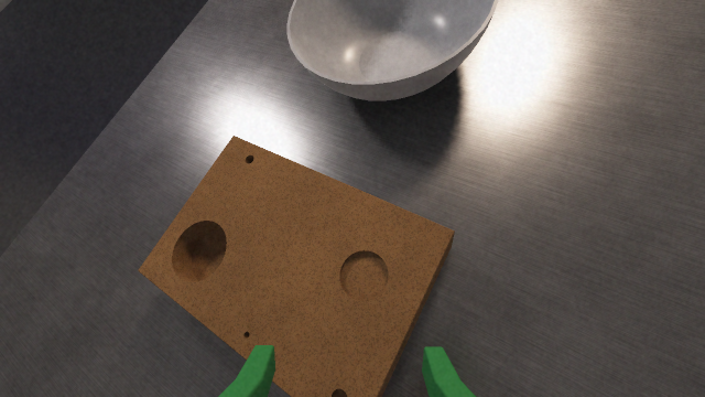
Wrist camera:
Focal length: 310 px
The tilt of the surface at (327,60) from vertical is 42°.
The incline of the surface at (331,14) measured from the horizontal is 57°.
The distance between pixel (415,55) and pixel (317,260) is 24.2 centimetres.
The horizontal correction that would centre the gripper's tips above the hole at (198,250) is 16.1 centimetres.
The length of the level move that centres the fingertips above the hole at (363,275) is 4.5 centimetres.
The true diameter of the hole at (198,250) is 5.1 centimetres.
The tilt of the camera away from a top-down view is 26°.
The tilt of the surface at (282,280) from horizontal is 0°.
